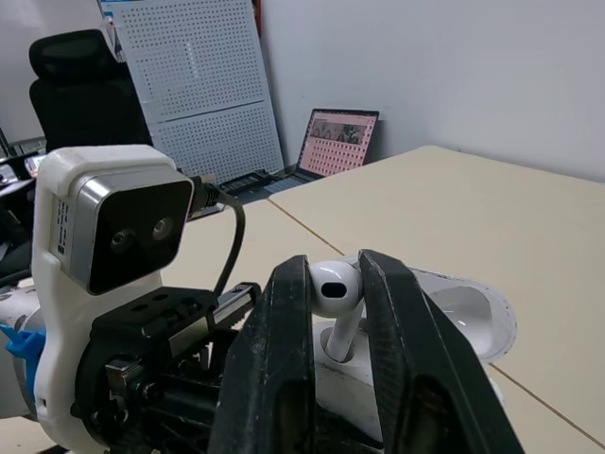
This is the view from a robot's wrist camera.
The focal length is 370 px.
**Pixel (167, 337) farther than pixel (406, 325) by?**
2.2 in.

**Does pixel (479, 367) sit beyond the 1 in mark from the camera?**
Yep.

**Measured from the camera, is pixel (127, 388) farther than pixel (8, 378)?**
Nope.

**distance from camera to pixel (178, 302)?**
5.4 in.

**is pixel (86, 404) further away than 11 in from cam**
Nope.

